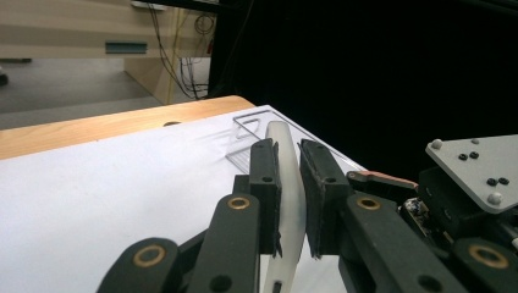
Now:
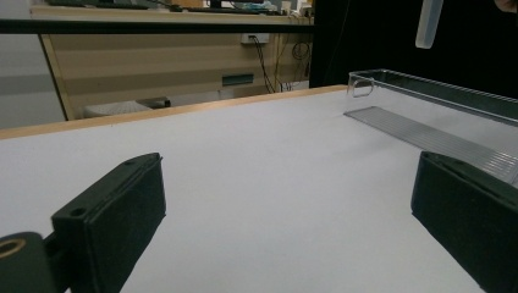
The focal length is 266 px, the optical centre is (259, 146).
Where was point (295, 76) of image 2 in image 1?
[196, 51]
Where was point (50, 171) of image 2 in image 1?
out of view
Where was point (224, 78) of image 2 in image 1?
[108, 45]
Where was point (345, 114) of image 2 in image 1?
[226, 156]
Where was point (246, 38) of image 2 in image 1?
[137, 2]
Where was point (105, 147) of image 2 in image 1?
out of view
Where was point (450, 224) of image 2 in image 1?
on the gripper
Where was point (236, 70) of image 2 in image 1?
[124, 36]
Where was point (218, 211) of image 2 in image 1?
out of view
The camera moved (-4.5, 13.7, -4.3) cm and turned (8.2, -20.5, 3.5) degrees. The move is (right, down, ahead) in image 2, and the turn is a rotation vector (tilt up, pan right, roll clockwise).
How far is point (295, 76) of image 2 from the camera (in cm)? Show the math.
In image 1: (196, 51)
Lens distortion: small
Corrected for the turn = (196, 51) rotated by (-8.2, 20.5, -3.5) degrees = (289, 95)
Parallax in y = 95 - 76 = 19 px
Pixels from centre = 95 - 146 = -51 px
Depth = (focal length · move down - pixels from centre · move ahead) / parallax = (266 · 13.7 - (-51) · (-4.3)) / 19 = (3644.2 - 219.3) / 19 = 3424.9 / 19 = 180.3 cm
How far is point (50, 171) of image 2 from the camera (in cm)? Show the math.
In image 1: out of view, so can't triangulate
Estimated depth ≈ 27.9 cm
